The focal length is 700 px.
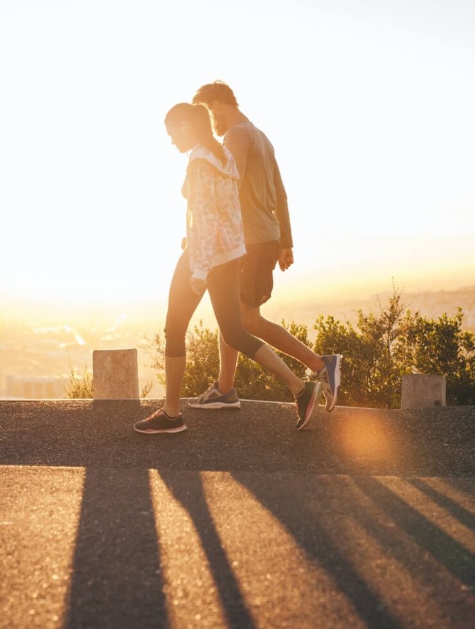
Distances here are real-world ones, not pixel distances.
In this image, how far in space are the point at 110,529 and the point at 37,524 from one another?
377 millimetres

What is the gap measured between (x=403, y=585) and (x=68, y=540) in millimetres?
1391

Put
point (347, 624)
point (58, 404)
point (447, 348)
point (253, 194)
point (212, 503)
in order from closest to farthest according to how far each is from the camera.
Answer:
point (347, 624), point (212, 503), point (253, 194), point (58, 404), point (447, 348)

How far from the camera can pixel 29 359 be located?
78500mm

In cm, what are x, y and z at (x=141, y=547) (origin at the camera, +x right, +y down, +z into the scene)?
(-39, 95, 285)

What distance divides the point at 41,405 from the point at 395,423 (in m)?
3.07

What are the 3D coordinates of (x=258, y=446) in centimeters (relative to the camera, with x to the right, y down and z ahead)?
(14, 88, 465)

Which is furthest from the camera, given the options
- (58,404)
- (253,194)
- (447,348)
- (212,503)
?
(447,348)

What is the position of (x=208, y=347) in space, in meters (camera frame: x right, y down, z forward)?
(-0.40, 0.47, 9.87)

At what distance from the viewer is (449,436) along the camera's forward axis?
490cm

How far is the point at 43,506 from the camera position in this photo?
3.46 meters

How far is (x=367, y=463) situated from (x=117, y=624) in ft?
7.49

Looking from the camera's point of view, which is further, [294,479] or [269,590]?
[294,479]

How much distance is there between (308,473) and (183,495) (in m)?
0.79

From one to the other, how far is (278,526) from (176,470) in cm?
116

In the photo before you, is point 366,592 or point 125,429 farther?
point 125,429

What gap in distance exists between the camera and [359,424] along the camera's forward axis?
5.16 metres

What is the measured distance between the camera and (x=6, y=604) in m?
2.39

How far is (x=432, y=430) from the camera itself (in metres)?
5.04

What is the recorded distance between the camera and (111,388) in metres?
6.95

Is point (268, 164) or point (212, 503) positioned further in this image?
point (268, 164)

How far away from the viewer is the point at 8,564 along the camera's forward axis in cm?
272

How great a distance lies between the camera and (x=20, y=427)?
18.0 feet
